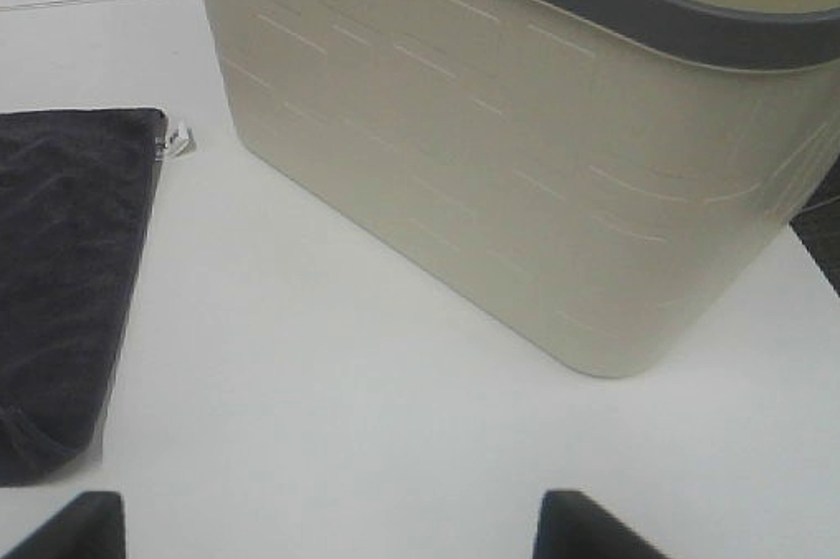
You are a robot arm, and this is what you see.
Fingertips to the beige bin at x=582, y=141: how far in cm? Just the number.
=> 25.2
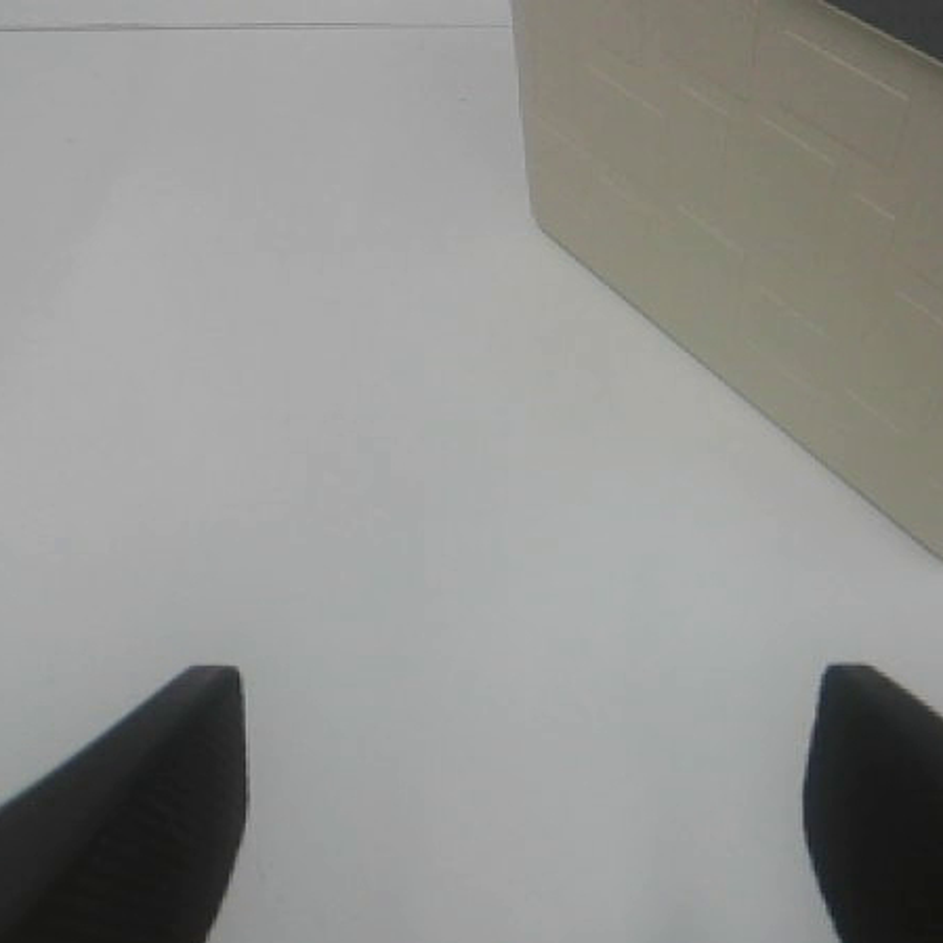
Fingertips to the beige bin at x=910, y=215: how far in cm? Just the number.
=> 27.0
